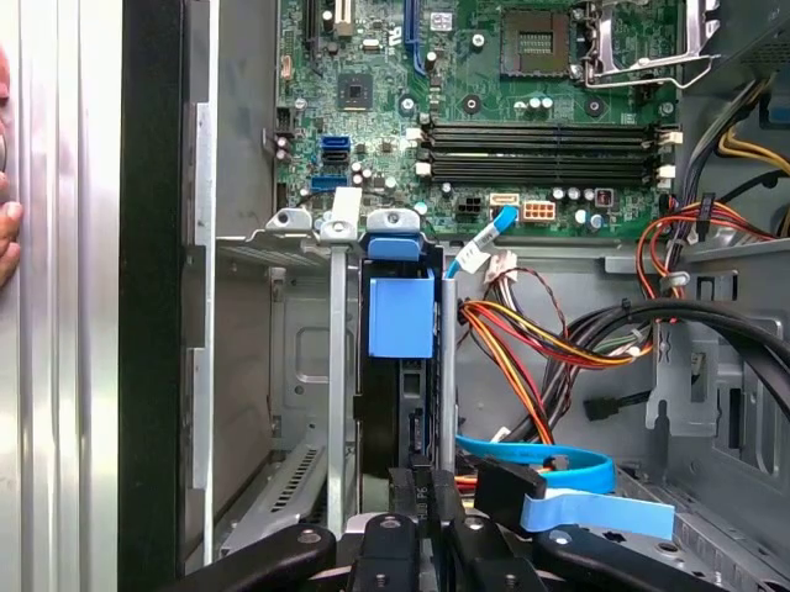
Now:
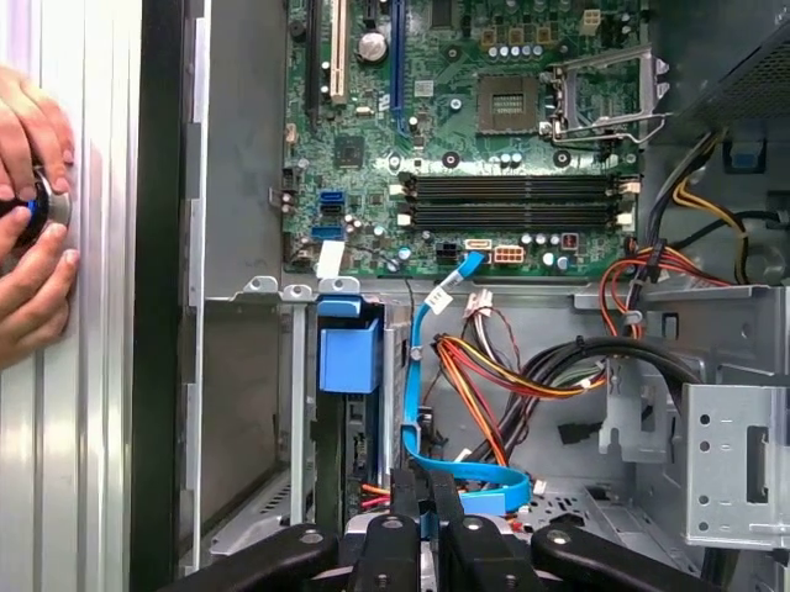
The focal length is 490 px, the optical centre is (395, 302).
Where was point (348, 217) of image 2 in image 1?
[356, 166]
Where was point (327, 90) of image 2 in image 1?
[331, 17]
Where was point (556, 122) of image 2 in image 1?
[588, 65]
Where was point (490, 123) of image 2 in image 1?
[516, 64]
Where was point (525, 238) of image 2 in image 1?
[557, 193]
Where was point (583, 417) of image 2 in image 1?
[609, 391]
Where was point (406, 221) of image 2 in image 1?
[426, 170]
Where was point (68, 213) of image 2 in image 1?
[3, 160]
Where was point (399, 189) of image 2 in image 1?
[417, 133]
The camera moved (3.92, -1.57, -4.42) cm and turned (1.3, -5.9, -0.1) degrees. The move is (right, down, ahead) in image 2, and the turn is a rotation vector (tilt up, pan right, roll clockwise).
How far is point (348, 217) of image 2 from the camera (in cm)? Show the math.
Same point in image 1: (356, 166)
Lens distortion: small
Corrected for the turn = (356, 166) rotated by (-1.3, 5.9, 0.1) degrees = (407, 178)
Disparity in x = 407 − 348 = 59 px
Pixels from centre = 407 − 395 = 12 px
Depth = (focal length × move right − pixels from centre × move ahead) / disparity = (490 × 3.92 − 12 × (-4.42)) / 59 = (1920.8 − (-53.04)) / 59 = 1973.84 / 59 = 33.5 cm
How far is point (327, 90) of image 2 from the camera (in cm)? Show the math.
Same point in image 1: (331, 17)
Lens distortion: small
Corrected for the turn = (331, 17) rotated by (-1.3, 5.9, 0.1) degrees = (383, 34)
Disparity in x = 383 − 327 = 56 px
Pixels from centre = 383 − 395 = -12 px
Depth = (focal length × move right − pixels from centre × move ahead) / disparity = (490 × 3.92 − (-12) × (-4.42)) / 56 = (1920.8 − 53.04) / 56 = 1867.76 / 56 = 33.4 cm
